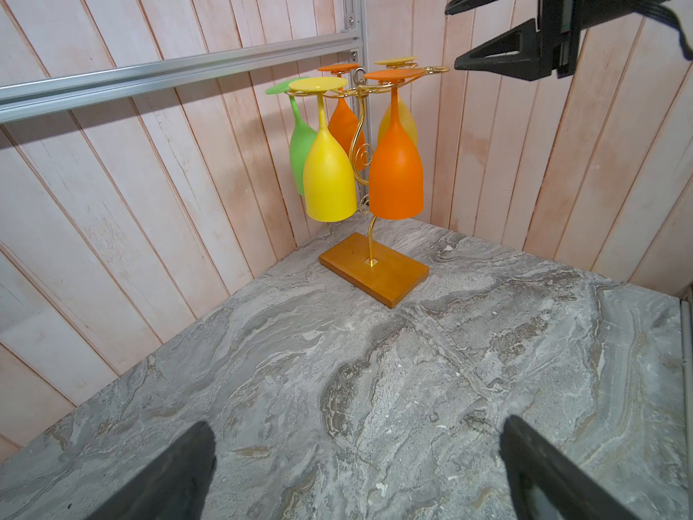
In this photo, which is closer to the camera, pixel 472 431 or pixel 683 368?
pixel 472 431

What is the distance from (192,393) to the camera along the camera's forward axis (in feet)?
1.50

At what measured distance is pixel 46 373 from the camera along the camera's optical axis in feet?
1.47

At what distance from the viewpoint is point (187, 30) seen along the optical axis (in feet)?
1.55

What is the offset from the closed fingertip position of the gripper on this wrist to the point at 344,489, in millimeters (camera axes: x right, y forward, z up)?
(-5, 242, -198)

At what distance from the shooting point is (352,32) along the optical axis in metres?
0.66

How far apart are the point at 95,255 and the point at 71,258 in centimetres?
2.7

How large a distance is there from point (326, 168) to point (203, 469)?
37.1 cm

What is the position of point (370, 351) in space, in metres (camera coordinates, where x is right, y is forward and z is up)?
(0.041, 0.475, -0.141)

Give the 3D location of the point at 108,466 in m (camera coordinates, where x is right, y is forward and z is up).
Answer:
(-0.316, 0.391, -0.257)

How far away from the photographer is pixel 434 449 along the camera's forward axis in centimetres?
35.4

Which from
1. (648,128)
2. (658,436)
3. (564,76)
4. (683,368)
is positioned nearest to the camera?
(564,76)

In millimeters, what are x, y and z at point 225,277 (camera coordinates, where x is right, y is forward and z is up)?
(-258, 632, -36)

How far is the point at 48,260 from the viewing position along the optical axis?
1.378 ft

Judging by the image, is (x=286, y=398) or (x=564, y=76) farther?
(x=286, y=398)

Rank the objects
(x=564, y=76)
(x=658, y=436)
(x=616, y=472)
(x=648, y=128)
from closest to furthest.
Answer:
(x=564, y=76), (x=616, y=472), (x=658, y=436), (x=648, y=128)

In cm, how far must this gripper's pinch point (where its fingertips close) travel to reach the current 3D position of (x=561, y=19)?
31.5

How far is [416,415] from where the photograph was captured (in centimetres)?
38.7

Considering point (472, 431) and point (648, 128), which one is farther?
point (648, 128)

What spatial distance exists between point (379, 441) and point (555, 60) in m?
0.42

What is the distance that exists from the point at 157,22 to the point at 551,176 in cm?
72.9

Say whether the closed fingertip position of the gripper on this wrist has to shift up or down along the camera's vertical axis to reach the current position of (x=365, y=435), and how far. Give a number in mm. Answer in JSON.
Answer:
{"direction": "down", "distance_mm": 163}

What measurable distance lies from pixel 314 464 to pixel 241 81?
0.60 m

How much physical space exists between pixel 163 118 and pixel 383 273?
1.468 ft

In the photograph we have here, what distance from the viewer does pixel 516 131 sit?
1.935 ft

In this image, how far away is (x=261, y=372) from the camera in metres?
0.47

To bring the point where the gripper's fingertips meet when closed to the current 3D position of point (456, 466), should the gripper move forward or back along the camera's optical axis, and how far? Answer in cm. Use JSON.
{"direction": "forward", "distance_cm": 24.5}
